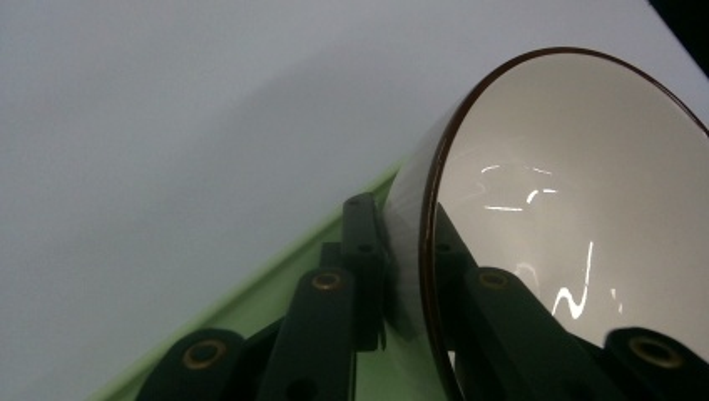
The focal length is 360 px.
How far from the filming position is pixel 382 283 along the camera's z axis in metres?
0.077

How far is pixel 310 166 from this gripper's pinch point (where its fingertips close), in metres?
0.038

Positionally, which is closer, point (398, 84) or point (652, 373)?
point (652, 373)

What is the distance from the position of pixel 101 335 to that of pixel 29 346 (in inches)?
0.61

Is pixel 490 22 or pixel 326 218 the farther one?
pixel 490 22

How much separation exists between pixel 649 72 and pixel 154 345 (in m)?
0.301

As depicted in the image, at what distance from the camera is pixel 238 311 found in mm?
111

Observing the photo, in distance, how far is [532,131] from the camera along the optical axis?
11.8cm

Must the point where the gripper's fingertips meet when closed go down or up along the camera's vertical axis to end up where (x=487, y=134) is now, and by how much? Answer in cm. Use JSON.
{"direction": "up", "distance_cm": 2.9}

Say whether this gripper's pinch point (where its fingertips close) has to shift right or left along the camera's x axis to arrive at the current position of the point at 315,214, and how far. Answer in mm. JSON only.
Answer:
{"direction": "left", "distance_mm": 24}

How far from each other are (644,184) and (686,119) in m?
0.024

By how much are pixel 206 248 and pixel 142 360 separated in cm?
3.5

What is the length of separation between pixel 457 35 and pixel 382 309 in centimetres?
14.8

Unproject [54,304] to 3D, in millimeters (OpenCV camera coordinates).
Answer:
(-81, 28, 97)

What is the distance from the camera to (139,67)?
0.388 feet

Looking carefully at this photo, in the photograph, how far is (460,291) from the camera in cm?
6.9

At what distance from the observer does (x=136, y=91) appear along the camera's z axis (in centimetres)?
11.6

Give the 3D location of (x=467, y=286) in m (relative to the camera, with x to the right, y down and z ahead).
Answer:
(0.021, 0.016, 0.067)

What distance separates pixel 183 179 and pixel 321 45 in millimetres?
75

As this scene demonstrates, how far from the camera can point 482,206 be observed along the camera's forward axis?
0.128 meters

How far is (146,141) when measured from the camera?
0.375 feet

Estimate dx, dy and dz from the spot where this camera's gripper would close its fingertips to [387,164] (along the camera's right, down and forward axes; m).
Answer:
(0.003, -0.022, 0.031)

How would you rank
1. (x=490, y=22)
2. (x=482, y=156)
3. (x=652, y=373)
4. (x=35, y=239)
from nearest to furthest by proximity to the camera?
(x=652, y=373) → (x=35, y=239) → (x=482, y=156) → (x=490, y=22)

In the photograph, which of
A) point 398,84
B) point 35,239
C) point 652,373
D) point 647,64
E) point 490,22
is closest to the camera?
point 652,373

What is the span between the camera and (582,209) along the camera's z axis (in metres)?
0.132

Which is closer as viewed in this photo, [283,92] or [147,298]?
[147,298]

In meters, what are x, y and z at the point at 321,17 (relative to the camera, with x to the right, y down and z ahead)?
(-0.013, -0.075, 0.148)
